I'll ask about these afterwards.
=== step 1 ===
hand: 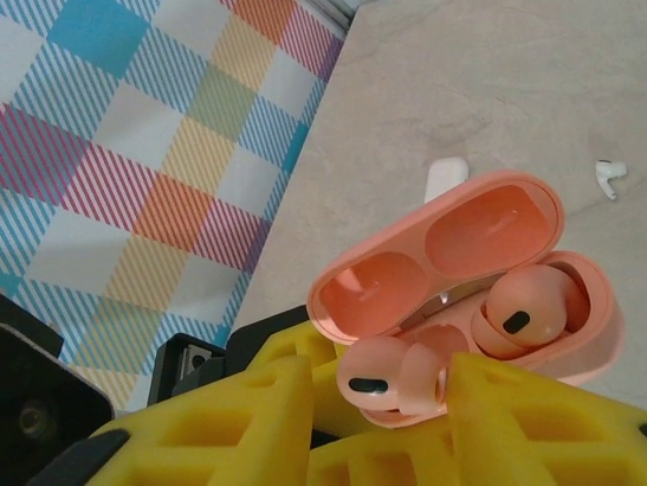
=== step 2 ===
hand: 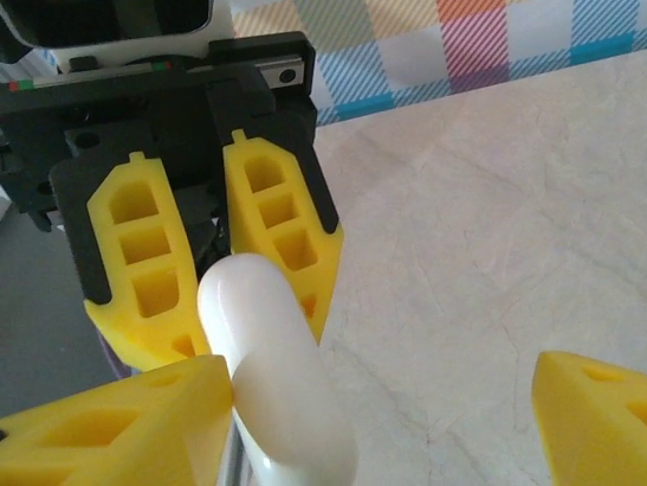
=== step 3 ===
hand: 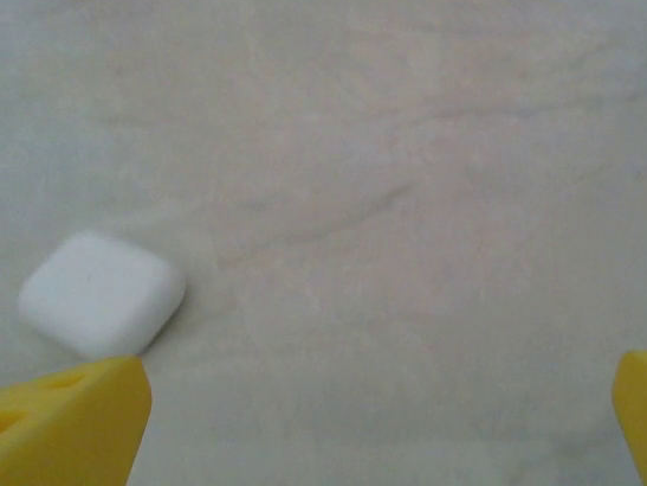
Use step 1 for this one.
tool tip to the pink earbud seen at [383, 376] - 1 mm
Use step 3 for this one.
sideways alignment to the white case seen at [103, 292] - 103 mm to the left
